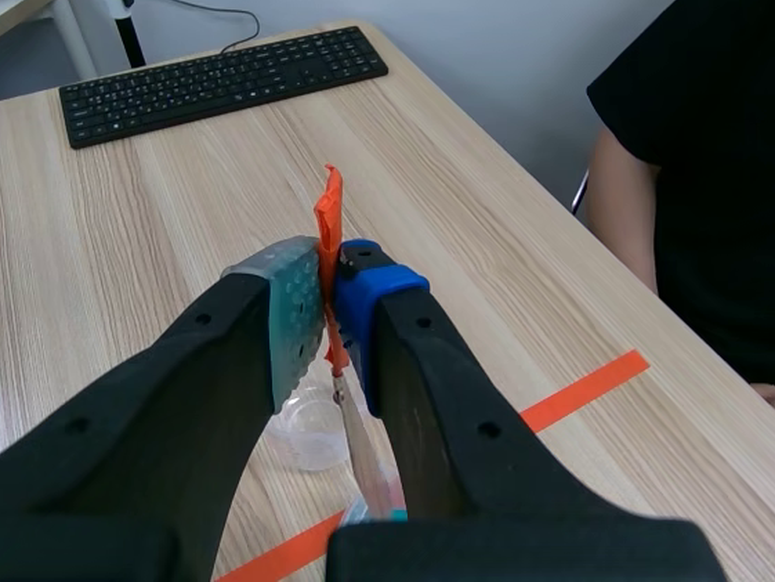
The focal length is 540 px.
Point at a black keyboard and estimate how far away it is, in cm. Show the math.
Pixel: (140, 101)
Edges: (65, 119), (370, 46)
Apparent size = √((370 − 65)² + (119 − 46)²) = 314 px
Physical size ≈ 42.1 cm
Depth = focal length × physical size ÷ apparent size = 540 × 42.1 ÷ 314 = 72.4 cm
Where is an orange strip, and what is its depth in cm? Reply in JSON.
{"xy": [305, 548], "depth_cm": 38.1}
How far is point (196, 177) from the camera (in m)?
0.63
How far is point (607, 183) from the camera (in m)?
0.70
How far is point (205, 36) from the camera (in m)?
0.97
